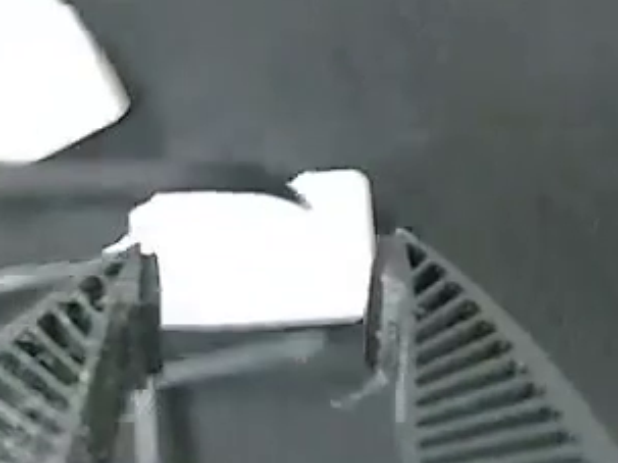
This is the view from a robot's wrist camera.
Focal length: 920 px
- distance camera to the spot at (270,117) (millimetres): 223
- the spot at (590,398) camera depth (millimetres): 209
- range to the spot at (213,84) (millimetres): 225
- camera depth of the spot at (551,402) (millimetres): 99
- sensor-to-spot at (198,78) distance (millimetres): 225
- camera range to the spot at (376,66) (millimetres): 225
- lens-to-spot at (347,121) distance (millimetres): 222
